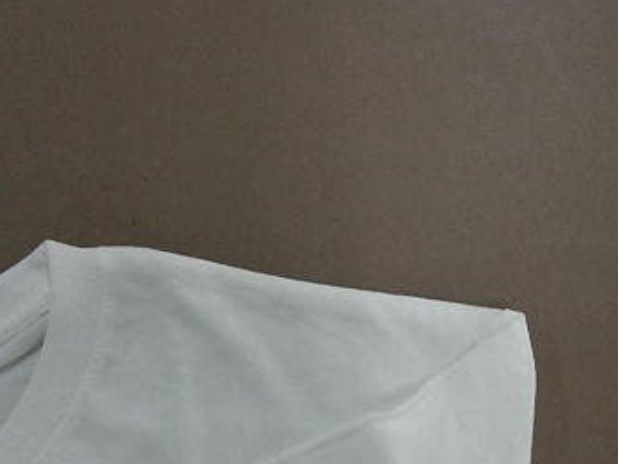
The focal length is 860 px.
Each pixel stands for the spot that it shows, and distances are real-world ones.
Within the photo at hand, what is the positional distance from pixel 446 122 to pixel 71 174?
5.56 inches

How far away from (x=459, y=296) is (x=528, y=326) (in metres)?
0.027

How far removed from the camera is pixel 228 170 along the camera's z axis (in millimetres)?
325

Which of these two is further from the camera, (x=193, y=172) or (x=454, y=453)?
(x=193, y=172)

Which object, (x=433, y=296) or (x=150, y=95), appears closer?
(x=433, y=296)

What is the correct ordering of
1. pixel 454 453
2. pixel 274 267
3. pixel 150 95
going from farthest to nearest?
pixel 150 95 → pixel 274 267 → pixel 454 453

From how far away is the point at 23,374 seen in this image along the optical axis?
0.308 m

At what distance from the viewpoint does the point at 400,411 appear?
0.969 feet

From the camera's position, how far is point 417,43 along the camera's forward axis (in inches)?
13.29

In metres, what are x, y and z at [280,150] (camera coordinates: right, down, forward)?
(-0.010, -0.030, 0.326)

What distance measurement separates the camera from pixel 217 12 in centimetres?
34.5

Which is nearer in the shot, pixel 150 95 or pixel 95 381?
pixel 95 381

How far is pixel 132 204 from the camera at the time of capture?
1.058 feet

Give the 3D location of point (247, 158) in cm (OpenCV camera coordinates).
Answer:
(-2.3, -2.8, 32.6)

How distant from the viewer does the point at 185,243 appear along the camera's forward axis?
31.7 centimetres

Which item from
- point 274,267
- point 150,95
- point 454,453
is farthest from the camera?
point 150,95

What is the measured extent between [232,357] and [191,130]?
88mm

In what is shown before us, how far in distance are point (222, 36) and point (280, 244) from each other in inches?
3.45

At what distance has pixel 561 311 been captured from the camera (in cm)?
30.4

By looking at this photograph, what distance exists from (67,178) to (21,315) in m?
0.053

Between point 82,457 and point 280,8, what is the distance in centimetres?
18.4

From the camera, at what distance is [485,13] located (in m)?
0.341

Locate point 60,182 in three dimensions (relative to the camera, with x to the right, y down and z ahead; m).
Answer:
(-0.091, -0.018, 0.326)
